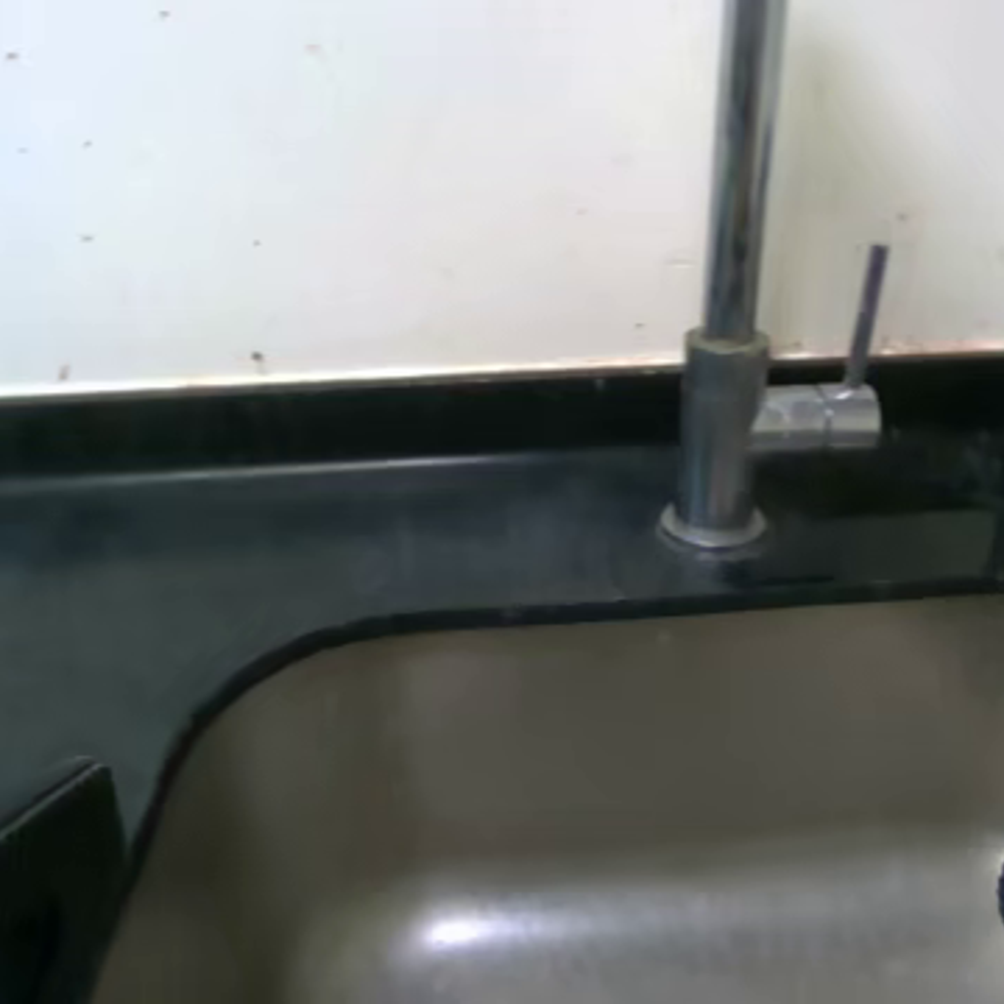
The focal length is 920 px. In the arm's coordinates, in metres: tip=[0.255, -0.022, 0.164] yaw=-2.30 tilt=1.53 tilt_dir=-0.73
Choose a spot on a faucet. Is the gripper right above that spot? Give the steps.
Faucet: pixel (729, 333)
Going straight down, the gripper lands: below the picture
Offset right in the picture ≈ 0.063 m
Offset up in the picture ≈ 0.317 m
Picture right, in the arm's axes = (cos(yaw), sin(yaw)) = (cos(-2.30), sin(-2.30)) = (-0.666, -0.746)
Picture up, in the arm's axes = (-sin(yaw), cos(yaw)) = (0.746, -0.666)
Move = offset right × picture right + offset up × picture up = 0.063 × (-0.666, -0.746) + 0.317 × (0.746, -0.666) = (0.195, -0.258) m
Goal = tip + move = (0.255, -0.022) + (0.195, -0.258) = (0.450, -0.280) m
Length of the move = √(0.195² + (-0.258)²) = 0.323 m
Lined up (within 0.02 m)? 0.323 ≥ 0.02, so no
